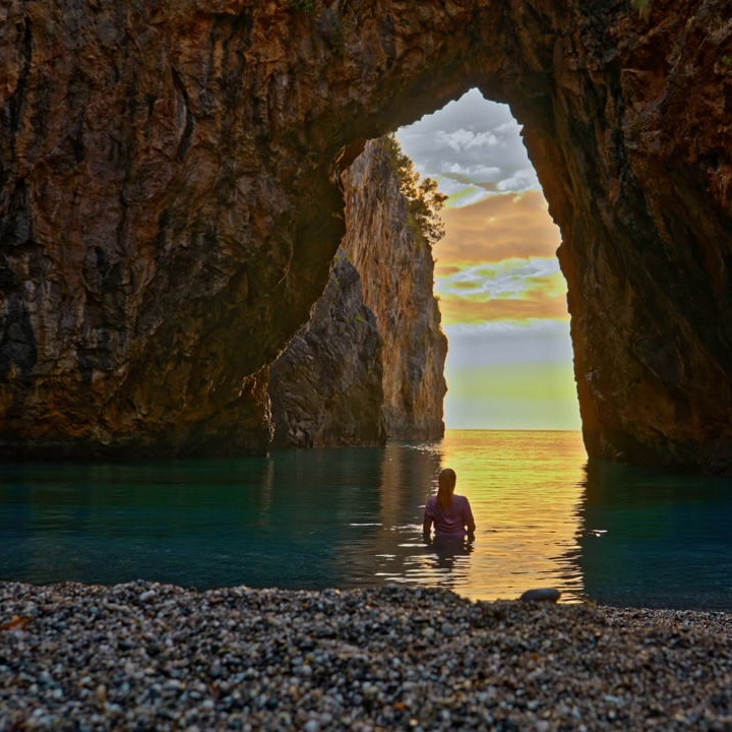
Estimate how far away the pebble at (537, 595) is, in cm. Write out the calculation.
Endpoints: (520, 595), (560, 595)
Physical size ≈ 33.0 cm
Apparent size = 560 − 520 = 40 px
Focal length ≈ 820 px
Distance = focal length × physical size / apparent size = 820 × 33.0 / 40 = 676.5 cm
